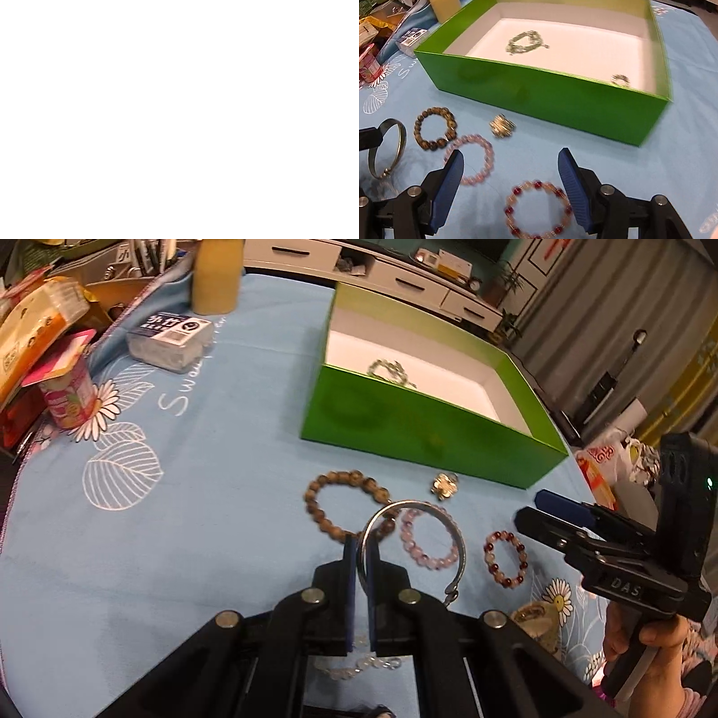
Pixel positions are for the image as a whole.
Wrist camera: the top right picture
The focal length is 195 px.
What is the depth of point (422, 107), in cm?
25.4
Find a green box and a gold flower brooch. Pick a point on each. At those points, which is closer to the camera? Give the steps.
Green box: at (547, 93), depth ≈ 16.3 cm
Gold flower brooch: at (503, 126), depth ≈ 19.5 cm
Comparison: 16.3 < 19.5
Closer: green box
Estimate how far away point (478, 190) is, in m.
0.17
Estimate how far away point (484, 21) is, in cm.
32.1
